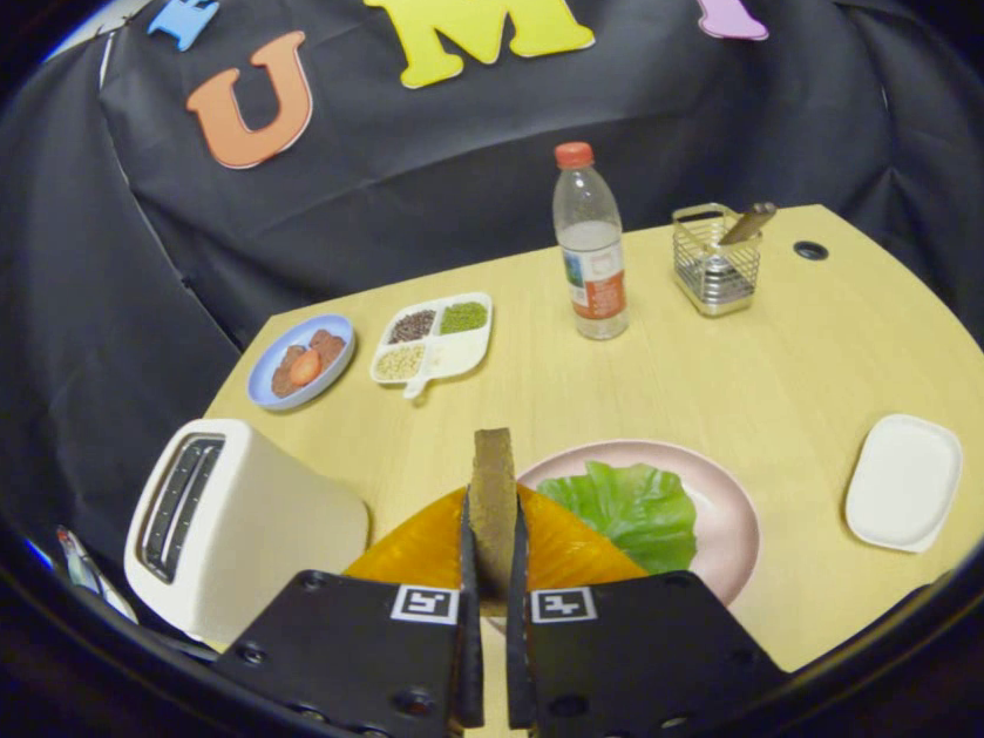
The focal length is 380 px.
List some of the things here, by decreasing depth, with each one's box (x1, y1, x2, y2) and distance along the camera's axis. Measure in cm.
- blue bowl: [247, 314, 355, 411]; 46.9 cm
- white divided tray: [369, 292, 494, 399]; 43.7 cm
- metal wire basket: [672, 203, 762, 316]; 38.2 cm
- clear plastic bottle: [552, 142, 627, 339]; 32.0 cm
- pink plate: [517, 440, 760, 605]; 19.8 cm

